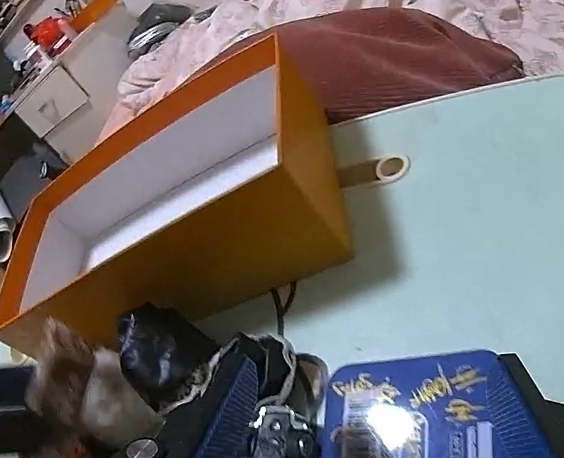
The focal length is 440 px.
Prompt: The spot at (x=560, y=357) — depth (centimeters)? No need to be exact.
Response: 13 cm

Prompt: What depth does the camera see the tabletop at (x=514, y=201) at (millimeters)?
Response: 178 mm

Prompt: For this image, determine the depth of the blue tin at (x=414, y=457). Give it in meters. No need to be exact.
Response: 0.12 m

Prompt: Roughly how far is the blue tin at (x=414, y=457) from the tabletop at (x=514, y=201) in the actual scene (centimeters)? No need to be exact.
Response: 12 cm

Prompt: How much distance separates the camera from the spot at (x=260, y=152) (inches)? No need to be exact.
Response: 12 in

